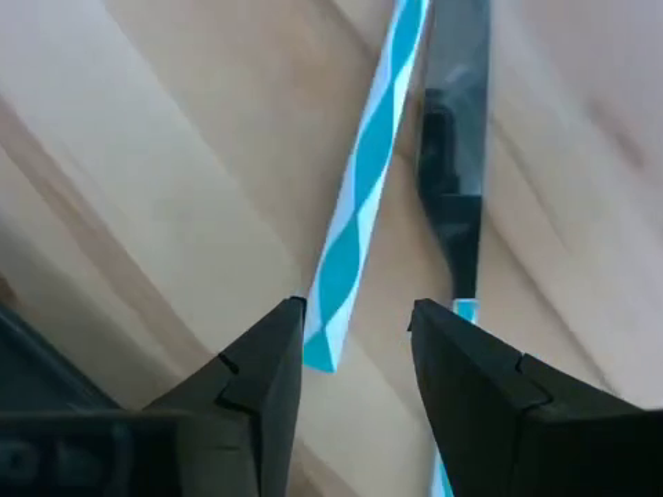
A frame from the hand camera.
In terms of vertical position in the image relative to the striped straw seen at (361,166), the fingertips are further down.
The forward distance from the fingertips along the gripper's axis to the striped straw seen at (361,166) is 30 millimetres.
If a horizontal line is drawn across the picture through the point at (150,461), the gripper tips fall above it.
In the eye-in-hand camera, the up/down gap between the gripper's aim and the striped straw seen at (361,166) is 32 millimetres up.
